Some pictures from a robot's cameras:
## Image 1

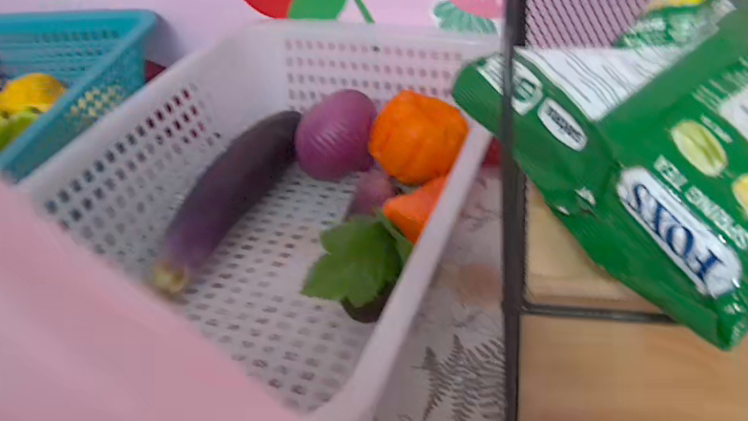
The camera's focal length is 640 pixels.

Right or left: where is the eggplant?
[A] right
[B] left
B
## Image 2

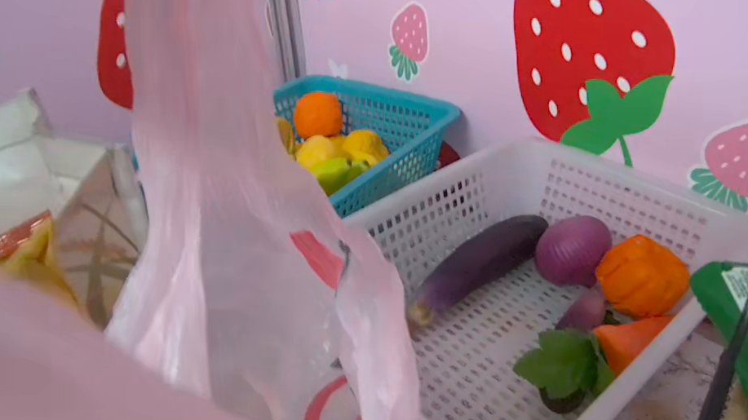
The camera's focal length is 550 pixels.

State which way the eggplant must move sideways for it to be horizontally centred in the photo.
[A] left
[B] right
A
